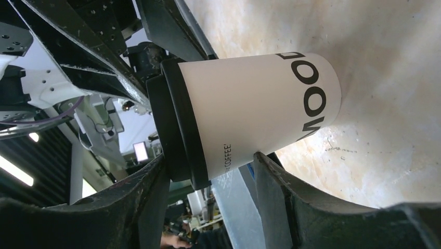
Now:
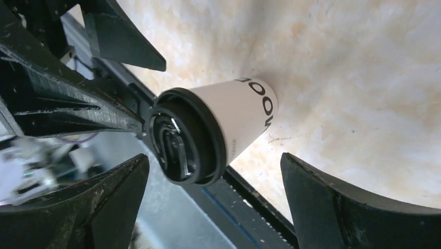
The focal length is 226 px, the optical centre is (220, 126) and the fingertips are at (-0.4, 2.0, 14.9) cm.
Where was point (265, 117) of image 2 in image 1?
[305, 119]
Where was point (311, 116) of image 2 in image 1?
[395, 124]
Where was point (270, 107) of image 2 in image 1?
[321, 103]
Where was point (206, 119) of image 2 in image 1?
[174, 104]
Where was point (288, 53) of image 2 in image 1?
[369, 5]
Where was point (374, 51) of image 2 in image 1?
out of view
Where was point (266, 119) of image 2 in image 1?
[307, 122]
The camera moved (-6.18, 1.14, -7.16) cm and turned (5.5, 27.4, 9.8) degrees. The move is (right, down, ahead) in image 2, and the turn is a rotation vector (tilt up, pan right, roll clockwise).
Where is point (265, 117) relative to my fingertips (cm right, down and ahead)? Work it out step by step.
Match in image 1: (305, 119)
Lens distortion: small
Corrected for the turn = (305, 119) rotated by (-5.5, -27.4, -9.8) degrees = (193, 136)
Parallax in x = 193 - 265 = -72 px
Pixels from centre = 193 - 220 = -27 px
Depth = (focal length × move right - pixels from centre × move ahead) / parallax = (226 × (-6.18) - (-27) × (-7.16)) / (-72) = (-1396.68 - 193.32) / (-72) = -1590 / (-72) = 22.1 cm
Right of the camera = (x - centre x) × depth / focal length = (265 - 220) × 22.1 / 226 = 4.4 cm
Down from the camera = (y - centre y) × depth / focal length = (117 - 126) × 22.1 / 226 = -0.9 cm
From the fingertips = (right, down, depth) - fingertips = (4.4, -0.9, 22.1) - (-0.4, 2.0, 14.9) = (4.8, -2.9, 7.2) cm
Is that point where the fingertips would close? no
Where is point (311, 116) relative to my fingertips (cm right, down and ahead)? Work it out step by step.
Match in image 1: (395, 124)
Lens distortion: small
Corrected for the turn = (395, 124) rotated by (-5.5, -27.4, -9.8) degrees = (261, 129)
Parallax in x = 261 - 311 = -50 px
Pixels from centre = 261 - 220 = 41 px
Depth = (focal length × move right - pixels from centre × move ahead) / parallax = (226 × (-6.18) - 41 × (-7.16)) / (-50) = (-1396.68 - (-293.56)) / (-50) = -1103.12 / (-50) = 22.1 cm
Right of the camera = (x - centre x) × depth / focal length = (311 - 220) × 22.1 / 226 = 8.9 cm
Down from the camera = (y - centre y) × depth / focal length = (116 - 126) × 22.1 / 226 = -1.0 cm
From the fingertips = (right, down, depth) - fingertips = (8.9, -1.0, 22.1) - (-0.4, 2.0, 14.9) = (9.3, -3.0, 7.2) cm
Is that point where the fingertips would close? no
